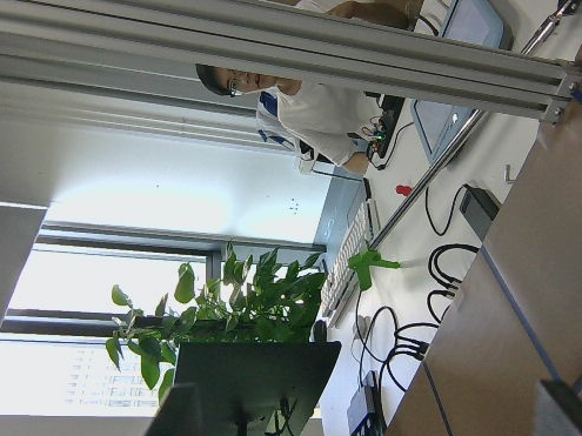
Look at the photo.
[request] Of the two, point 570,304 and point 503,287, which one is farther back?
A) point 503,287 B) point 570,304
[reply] A) point 503,287
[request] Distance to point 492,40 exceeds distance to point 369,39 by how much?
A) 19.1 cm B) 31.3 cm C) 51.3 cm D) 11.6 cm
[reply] B) 31.3 cm
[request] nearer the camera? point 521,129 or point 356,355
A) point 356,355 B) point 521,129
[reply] B) point 521,129
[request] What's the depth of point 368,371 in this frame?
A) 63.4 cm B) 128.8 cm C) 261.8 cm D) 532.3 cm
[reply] B) 128.8 cm
